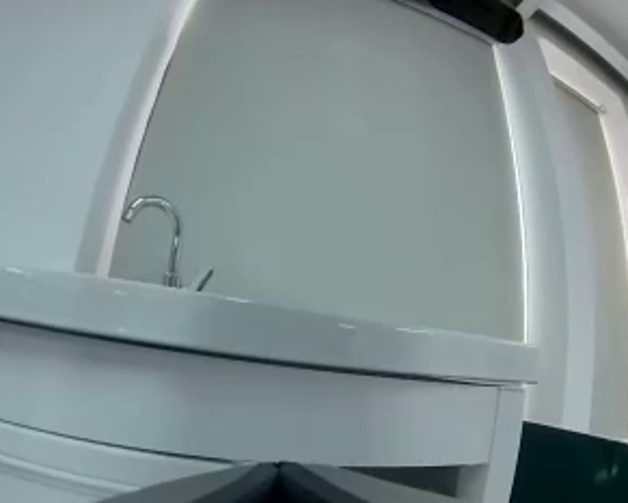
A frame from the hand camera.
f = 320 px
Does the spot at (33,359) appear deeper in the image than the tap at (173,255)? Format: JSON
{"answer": false}
